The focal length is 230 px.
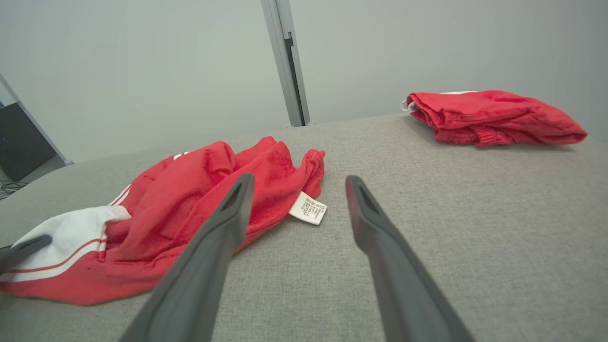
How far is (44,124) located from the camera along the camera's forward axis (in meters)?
0.836

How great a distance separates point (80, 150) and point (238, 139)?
88.8 centimetres

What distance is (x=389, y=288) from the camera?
6.5cm

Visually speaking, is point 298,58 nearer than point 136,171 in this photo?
No

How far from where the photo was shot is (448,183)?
9.05 inches

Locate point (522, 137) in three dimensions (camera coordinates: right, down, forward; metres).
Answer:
(0.250, -0.035, 0.253)

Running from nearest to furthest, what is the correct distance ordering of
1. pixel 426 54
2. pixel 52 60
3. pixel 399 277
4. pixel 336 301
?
pixel 399 277
pixel 336 301
pixel 426 54
pixel 52 60

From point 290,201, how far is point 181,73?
2.136 feet

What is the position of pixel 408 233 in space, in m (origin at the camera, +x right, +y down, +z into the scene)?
(0.089, 0.055, 0.192)

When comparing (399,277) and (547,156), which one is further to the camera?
(547,156)

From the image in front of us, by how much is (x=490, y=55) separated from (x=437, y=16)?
174 mm

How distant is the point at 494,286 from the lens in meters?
0.150

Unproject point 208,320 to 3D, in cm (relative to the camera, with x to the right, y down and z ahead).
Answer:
(-2.5, 4.1, 6.0)

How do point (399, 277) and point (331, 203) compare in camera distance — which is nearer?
point (399, 277)

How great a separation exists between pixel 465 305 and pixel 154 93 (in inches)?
34.23

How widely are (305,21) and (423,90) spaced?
1.187 feet

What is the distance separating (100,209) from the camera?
0.804 feet

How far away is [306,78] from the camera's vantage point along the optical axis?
651 millimetres

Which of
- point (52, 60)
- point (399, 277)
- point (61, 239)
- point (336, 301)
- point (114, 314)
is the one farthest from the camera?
point (52, 60)

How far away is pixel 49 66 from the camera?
2.298 feet

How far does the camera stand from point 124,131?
815 millimetres

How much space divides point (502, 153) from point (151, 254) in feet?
1.220

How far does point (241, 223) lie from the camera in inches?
3.30
